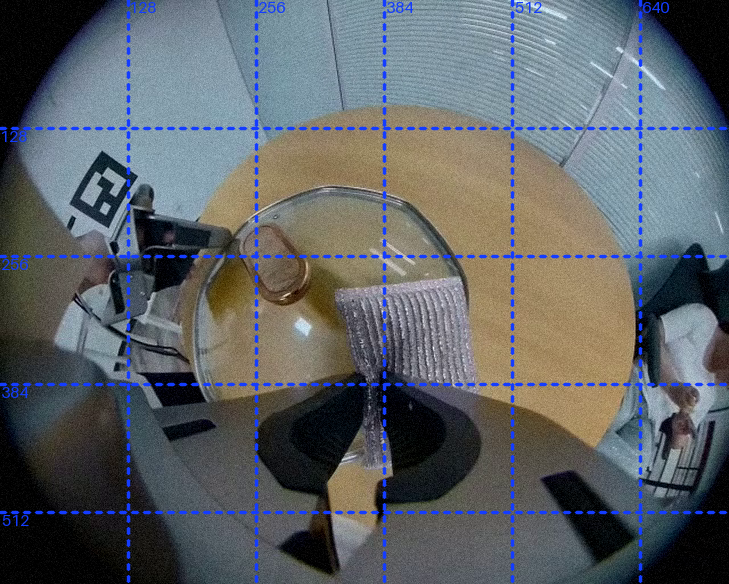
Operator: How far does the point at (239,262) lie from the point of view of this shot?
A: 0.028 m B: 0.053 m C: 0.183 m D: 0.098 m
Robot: C
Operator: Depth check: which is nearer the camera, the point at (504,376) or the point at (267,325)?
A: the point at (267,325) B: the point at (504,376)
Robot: B
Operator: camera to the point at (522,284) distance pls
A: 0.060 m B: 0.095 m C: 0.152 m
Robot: C
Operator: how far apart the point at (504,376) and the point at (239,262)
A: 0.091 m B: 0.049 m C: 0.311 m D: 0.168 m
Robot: C
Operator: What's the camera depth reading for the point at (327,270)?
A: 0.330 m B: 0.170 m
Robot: B
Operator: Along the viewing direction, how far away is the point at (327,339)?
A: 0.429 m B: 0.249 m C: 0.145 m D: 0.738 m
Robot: C
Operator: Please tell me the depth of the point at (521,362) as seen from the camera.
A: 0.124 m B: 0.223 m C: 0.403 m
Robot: A
